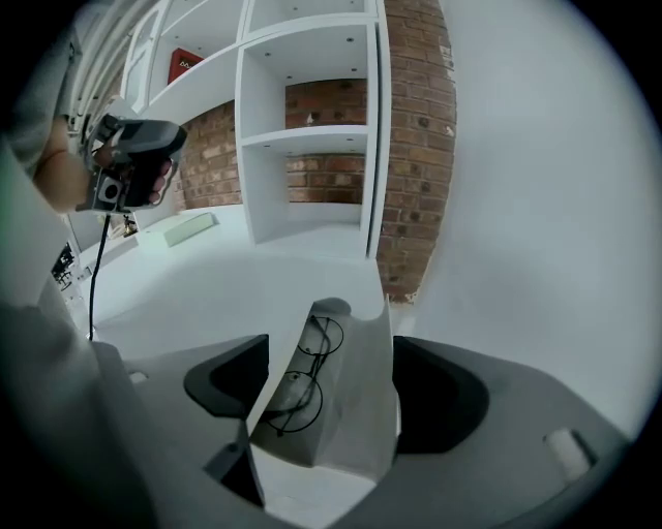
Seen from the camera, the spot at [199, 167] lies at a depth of 57.5 centimetres.
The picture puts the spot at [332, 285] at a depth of 26.0 centimetres.
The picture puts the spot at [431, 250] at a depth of 61.7 centimetres.
